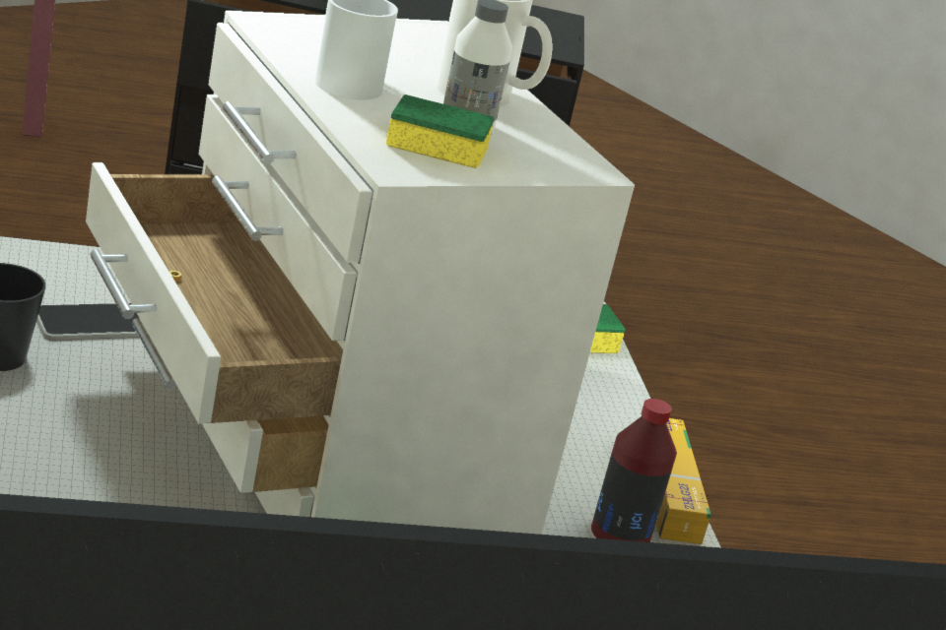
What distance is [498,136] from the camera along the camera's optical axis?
5.602 feet

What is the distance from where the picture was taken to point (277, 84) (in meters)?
1.738

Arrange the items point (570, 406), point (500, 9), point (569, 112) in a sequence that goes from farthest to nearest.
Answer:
point (569, 112) → point (570, 406) → point (500, 9)

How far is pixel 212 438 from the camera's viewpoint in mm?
1727

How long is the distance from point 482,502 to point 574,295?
0.244m

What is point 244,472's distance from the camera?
5.412 feet

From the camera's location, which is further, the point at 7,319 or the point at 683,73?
the point at 683,73

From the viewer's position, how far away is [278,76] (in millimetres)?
1744

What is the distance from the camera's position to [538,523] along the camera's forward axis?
1836 mm

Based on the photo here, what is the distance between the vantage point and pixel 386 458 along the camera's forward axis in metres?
1.702

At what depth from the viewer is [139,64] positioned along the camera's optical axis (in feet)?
15.600

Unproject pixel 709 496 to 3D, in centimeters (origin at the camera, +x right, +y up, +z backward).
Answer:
(45.3, -34.9, -335.9)

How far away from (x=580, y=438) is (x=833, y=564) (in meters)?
0.672

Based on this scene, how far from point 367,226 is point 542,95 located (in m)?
1.374

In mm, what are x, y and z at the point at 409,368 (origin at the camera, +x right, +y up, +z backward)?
(-60, -51, -1658)

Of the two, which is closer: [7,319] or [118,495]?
[118,495]

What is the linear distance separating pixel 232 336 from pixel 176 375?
11.6cm
